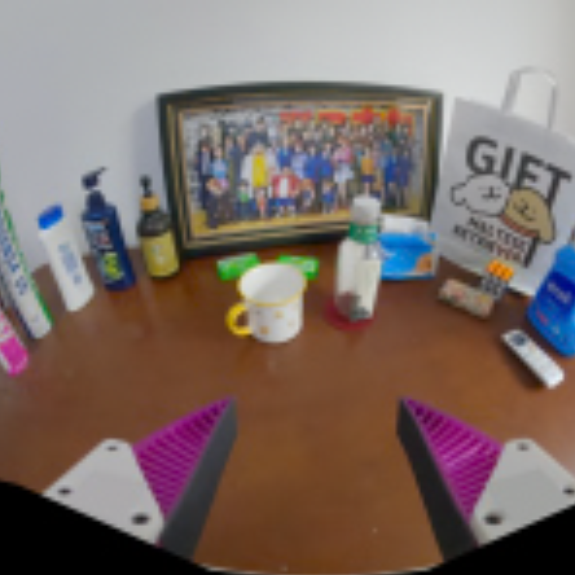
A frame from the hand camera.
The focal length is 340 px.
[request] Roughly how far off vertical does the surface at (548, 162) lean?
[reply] Approximately 3°
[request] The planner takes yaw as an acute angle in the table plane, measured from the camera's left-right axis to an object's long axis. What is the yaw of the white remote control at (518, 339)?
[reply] Approximately 74°
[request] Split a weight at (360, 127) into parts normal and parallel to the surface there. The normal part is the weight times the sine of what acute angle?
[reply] Approximately 12°
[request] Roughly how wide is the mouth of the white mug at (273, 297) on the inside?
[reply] Approximately 8 cm
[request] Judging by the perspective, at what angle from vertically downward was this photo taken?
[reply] Approximately 51°
